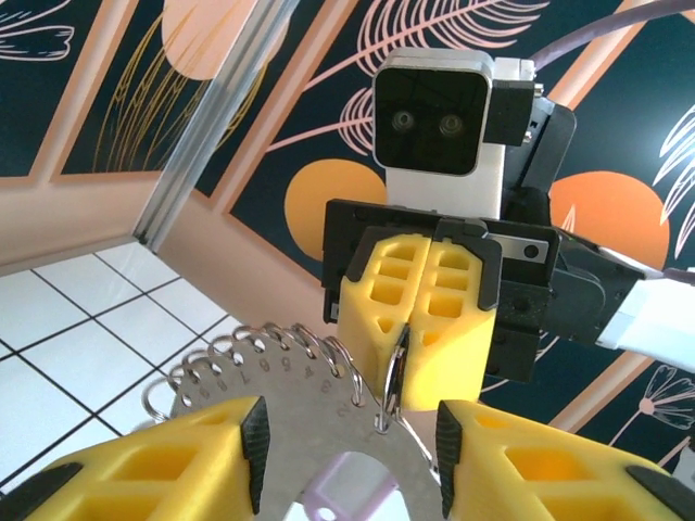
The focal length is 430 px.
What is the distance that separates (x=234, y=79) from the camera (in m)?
0.674

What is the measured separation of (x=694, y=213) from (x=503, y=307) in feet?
2.022

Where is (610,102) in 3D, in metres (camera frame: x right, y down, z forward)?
(0.375, -0.227, 0.602)

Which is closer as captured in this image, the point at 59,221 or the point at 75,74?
the point at 75,74

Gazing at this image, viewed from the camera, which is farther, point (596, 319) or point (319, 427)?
point (596, 319)

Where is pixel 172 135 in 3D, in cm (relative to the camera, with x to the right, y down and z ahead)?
(-27.1, -20.0, 66.7)

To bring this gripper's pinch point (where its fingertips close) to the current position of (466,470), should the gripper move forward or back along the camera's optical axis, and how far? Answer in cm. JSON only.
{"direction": "back", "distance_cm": 2.0}

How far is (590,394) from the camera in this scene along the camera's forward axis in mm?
703

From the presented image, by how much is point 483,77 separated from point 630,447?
31.53 inches

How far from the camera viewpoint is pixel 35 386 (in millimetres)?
406

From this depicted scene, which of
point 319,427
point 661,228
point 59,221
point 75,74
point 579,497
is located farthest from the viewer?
point 661,228

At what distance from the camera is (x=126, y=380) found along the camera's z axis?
1.554 ft

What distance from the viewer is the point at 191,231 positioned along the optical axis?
0.775m

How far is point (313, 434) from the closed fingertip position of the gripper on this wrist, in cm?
3.4

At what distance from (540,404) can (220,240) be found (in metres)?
0.622

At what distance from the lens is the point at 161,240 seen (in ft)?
2.572

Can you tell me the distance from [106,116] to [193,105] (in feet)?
0.573

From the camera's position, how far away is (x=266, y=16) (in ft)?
2.099

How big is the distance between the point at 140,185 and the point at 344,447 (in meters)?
0.674

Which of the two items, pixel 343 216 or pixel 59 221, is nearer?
pixel 343 216

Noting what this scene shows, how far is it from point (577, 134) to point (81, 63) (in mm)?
635

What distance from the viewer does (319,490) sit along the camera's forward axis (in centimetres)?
13.2

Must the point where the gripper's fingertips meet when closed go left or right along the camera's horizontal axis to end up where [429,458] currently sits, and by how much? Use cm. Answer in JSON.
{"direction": "right", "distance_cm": 2.2}

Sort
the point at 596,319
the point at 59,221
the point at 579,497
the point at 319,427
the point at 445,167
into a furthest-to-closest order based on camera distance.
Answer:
the point at 59,221
the point at 596,319
the point at 445,167
the point at 319,427
the point at 579,497

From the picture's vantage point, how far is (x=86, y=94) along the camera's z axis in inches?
18.52

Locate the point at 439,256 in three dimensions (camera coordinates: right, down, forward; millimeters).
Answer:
(34, -2, 156)

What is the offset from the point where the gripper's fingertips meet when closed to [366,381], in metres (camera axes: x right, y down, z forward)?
(0.005, 0.001, 0.034)
